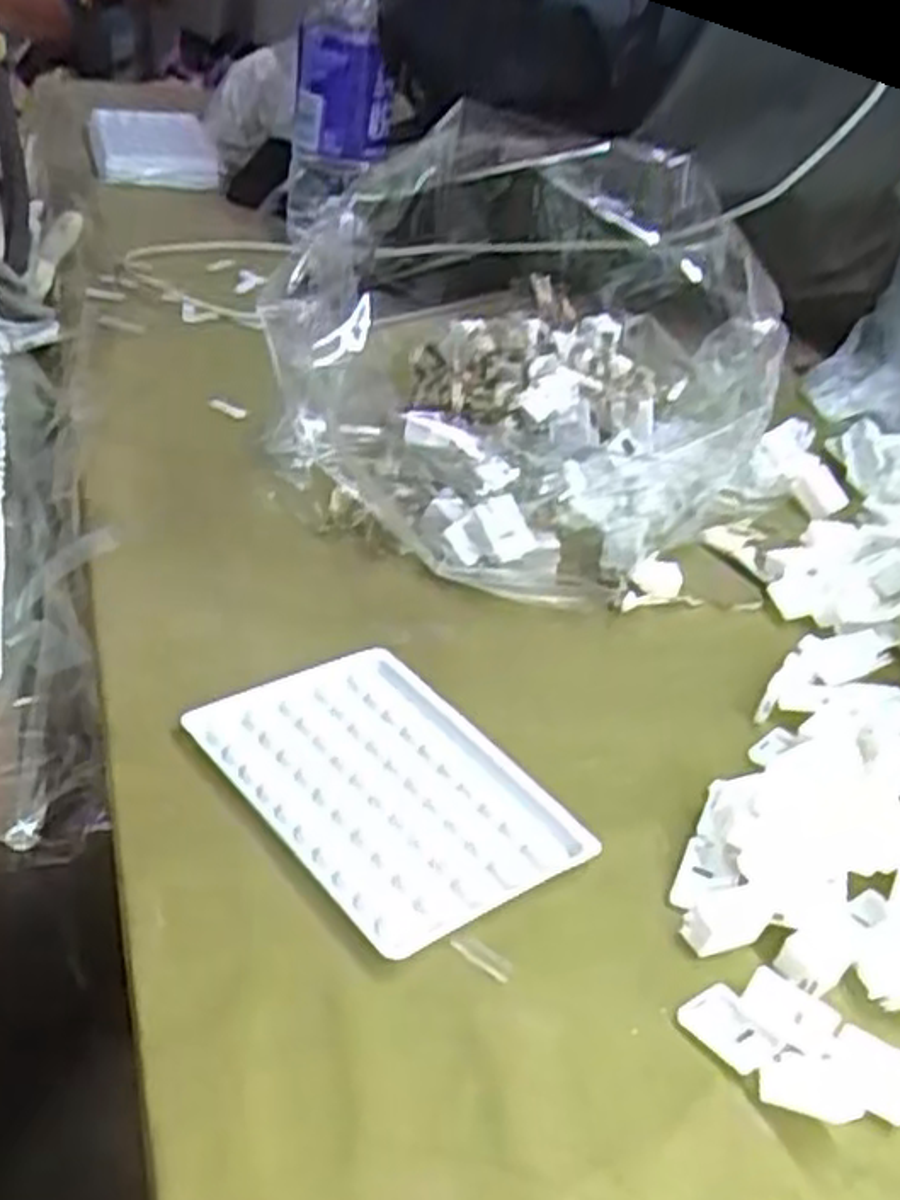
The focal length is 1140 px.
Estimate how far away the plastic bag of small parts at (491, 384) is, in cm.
53.1
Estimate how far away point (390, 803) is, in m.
0.399
